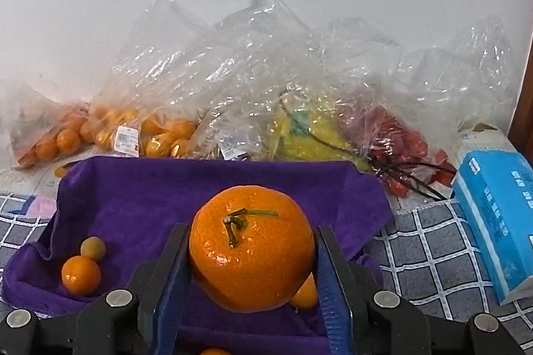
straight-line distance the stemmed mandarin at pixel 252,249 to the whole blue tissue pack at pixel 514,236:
26.8 cm
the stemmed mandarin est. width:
3.9 cm
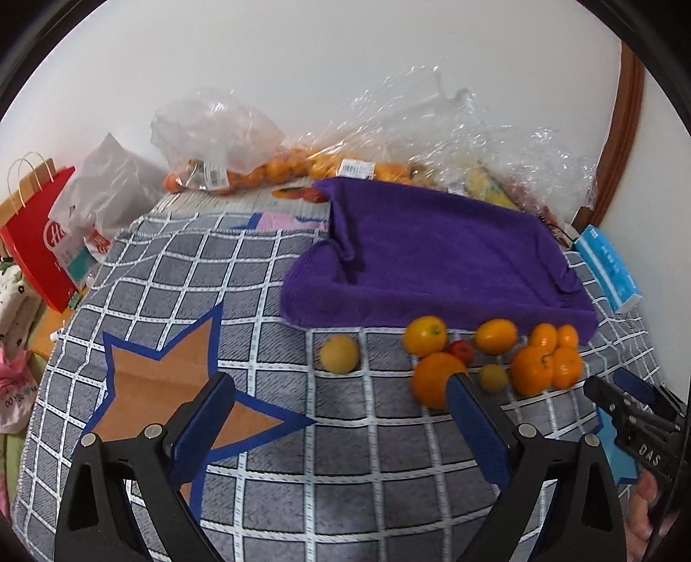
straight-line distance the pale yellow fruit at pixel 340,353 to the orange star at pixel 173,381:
12.8 cm
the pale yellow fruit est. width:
3.1 cm
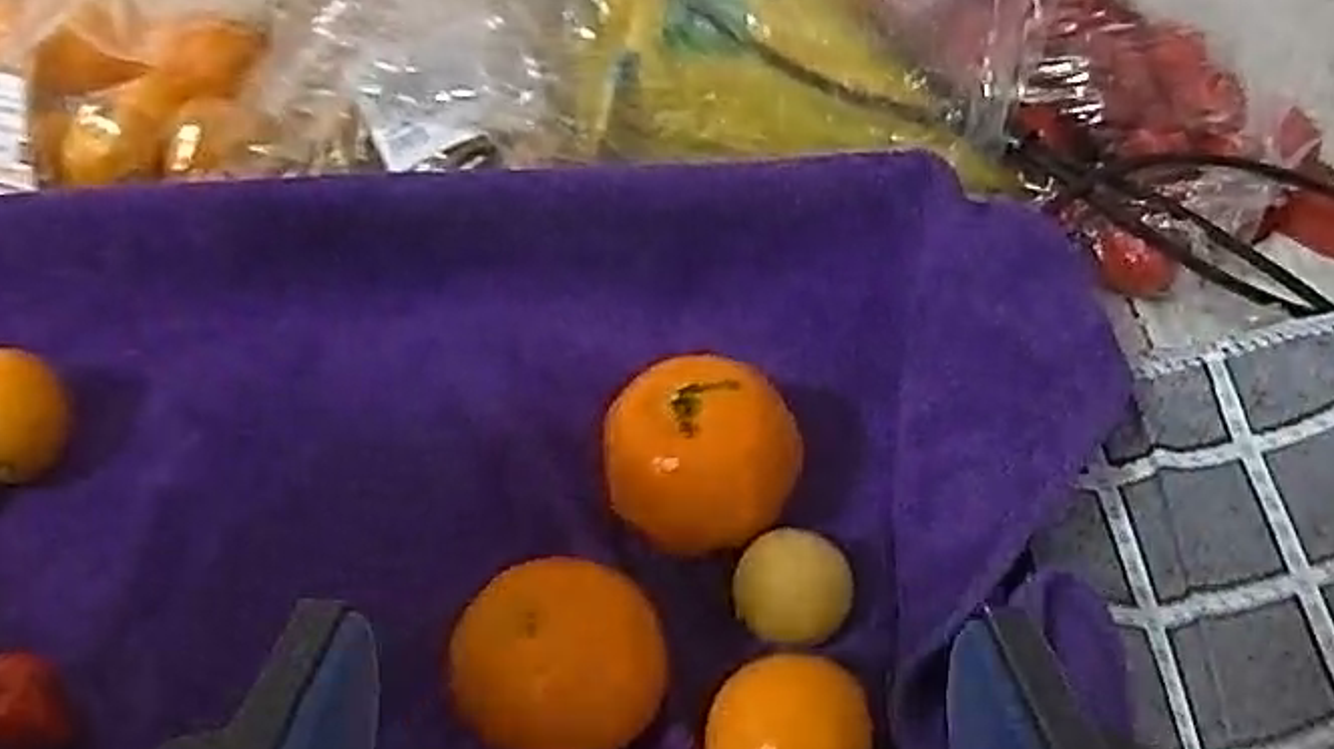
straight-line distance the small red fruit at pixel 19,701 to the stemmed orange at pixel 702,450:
15.5 cm
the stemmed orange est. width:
4.2 cm
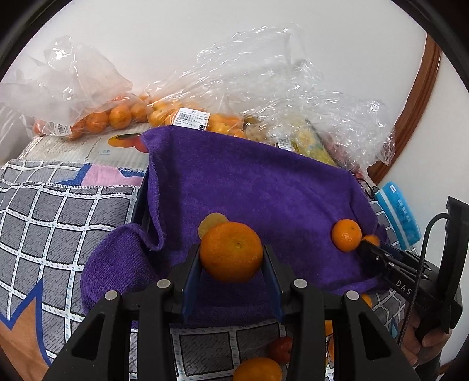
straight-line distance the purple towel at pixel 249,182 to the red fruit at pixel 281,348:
18.6 cm
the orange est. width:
3.8 cm
